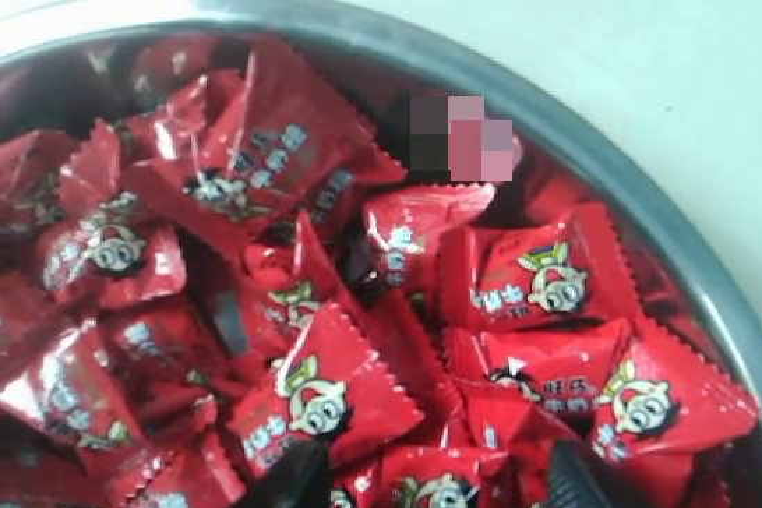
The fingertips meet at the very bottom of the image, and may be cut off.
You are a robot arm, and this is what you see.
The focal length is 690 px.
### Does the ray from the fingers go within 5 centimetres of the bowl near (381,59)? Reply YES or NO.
NO.

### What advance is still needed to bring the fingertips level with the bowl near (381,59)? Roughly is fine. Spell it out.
Three centimetres.

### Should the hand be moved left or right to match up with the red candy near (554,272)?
Right.

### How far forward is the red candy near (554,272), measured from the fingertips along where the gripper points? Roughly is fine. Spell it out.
Three centimetres.

